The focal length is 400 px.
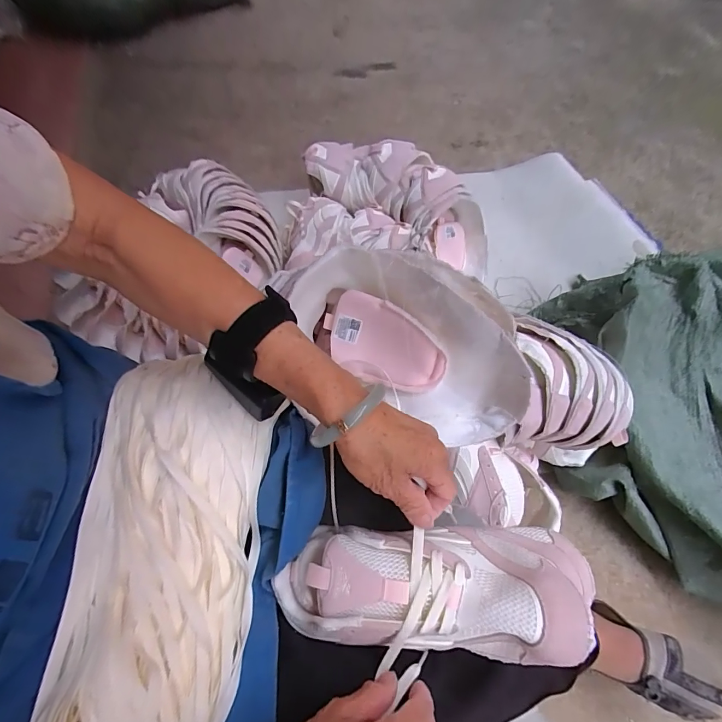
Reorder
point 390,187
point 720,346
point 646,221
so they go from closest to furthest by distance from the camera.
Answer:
point 720,346 < point 390,187 < point 646,221

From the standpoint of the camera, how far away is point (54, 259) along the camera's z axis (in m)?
0.269

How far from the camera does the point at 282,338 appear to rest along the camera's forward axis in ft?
0.900

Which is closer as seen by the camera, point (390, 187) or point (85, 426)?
point (85, 426)

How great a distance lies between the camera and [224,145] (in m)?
1.178

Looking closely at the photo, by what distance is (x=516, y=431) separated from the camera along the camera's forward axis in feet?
1.687

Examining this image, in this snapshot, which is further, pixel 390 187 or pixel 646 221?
pixel 646 221

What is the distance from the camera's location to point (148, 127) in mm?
1332

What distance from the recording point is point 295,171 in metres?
1.094

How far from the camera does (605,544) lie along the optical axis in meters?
0.651

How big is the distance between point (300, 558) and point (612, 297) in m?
0.702

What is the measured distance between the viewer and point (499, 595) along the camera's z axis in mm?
281

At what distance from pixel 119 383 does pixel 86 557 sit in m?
0.140

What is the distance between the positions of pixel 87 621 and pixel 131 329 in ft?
1.872

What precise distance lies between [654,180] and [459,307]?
3.808ft

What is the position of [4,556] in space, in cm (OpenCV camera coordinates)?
(-20.5, 11.4, 23.3)

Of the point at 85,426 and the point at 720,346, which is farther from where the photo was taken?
the point at 720,346

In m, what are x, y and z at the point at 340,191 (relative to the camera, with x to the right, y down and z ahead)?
(-0.042, -0.352, 0.849)

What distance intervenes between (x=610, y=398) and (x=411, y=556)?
0.350m

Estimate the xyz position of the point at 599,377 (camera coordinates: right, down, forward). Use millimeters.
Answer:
(299, 21, 489)

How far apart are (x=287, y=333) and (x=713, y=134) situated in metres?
1.688

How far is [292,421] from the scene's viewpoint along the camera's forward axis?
1.162ft

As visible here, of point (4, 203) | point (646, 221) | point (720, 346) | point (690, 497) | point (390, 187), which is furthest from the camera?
point (646, 221)
